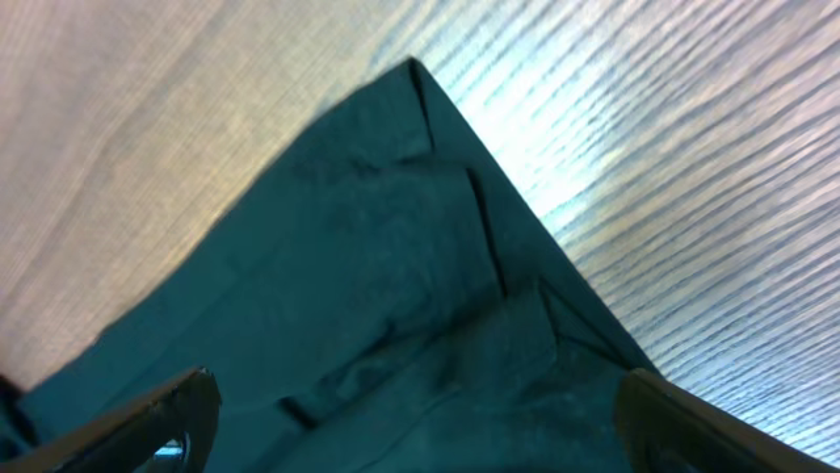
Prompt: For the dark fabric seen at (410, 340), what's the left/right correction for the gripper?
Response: 0.004m to the left to line up with the dark fabric seen at (410, 340).

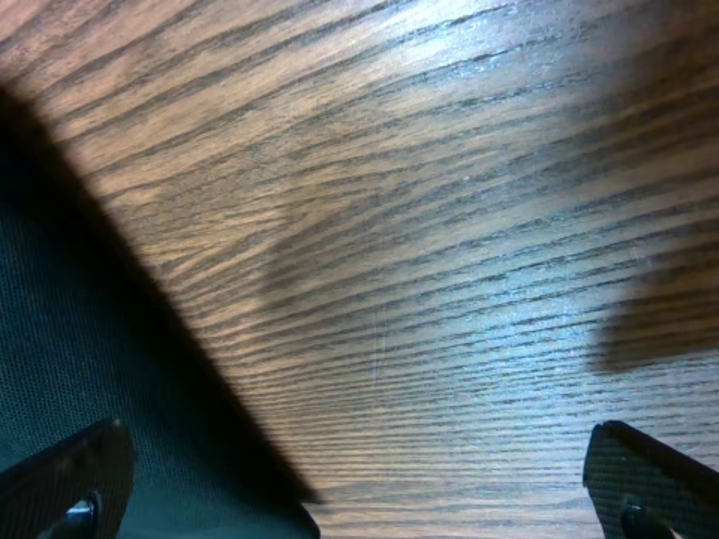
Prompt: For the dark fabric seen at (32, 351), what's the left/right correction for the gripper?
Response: 0.092m to the left to line up with the dark fabric.

